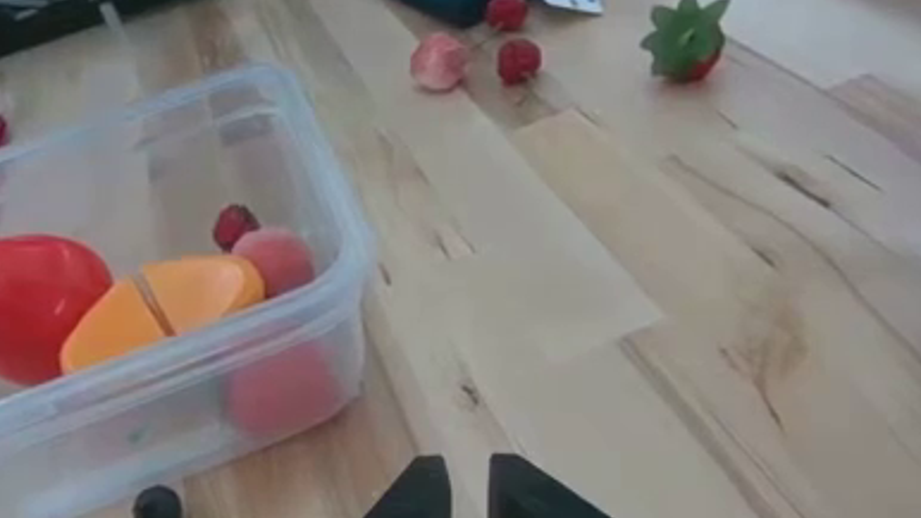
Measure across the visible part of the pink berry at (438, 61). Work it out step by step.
Real size ≈ 3.1 cm
Edges: (425, 89), (452, 36)
Size in pixels = √((452 − 425)² + (89 − 36)²) = 59 px
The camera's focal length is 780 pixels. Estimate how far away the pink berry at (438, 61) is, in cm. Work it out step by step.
Depth = focal length × real size / size in pixels = 780 × 3.1 / 59 = 41.0 cm
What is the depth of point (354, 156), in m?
0.393
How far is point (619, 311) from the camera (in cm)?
27.6
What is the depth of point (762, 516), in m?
0.210
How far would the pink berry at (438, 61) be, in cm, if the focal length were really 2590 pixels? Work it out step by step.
Depth = focal length × real size / size in pixels = 2590 × 3.1 / 59 = 136.1 cm
